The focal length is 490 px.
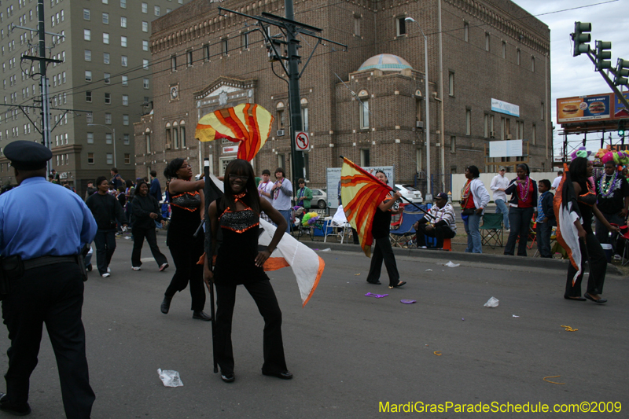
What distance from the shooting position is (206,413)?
3.54 m

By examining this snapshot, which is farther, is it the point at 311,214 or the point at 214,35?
the point at 214,35

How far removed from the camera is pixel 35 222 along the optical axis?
3193mm

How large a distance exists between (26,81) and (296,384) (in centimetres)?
8002

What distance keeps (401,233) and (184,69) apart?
35.9 m

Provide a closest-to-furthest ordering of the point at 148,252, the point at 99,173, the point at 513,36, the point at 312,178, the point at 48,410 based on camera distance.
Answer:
the point at 48,410 < the point at 148,252 < the point at 312,178 < the point at 513,36 < the point at 99,173

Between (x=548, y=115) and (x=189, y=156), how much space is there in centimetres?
3569

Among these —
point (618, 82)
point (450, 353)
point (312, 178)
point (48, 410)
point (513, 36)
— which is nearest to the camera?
point (48, 410)

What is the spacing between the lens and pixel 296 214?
48.0 ft

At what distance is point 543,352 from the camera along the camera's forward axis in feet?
15.4

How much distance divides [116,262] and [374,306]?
7.02m

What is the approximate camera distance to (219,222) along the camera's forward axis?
4125 mm

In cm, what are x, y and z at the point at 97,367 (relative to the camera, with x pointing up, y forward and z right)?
(-145, 448, -199)

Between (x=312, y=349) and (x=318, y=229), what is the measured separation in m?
9.77

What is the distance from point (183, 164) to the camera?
626cm

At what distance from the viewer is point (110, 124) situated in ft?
211

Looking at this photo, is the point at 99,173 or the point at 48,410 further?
the point at 99,173

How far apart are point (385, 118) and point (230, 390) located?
2894cm

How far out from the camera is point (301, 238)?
14.6m

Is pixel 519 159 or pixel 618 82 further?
pixel 519 159

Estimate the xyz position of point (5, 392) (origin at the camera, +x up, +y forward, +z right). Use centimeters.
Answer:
(-150, 399, -253)

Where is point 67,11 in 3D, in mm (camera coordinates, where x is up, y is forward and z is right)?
(24501, 60219, -30578)

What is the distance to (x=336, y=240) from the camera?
45.5ft
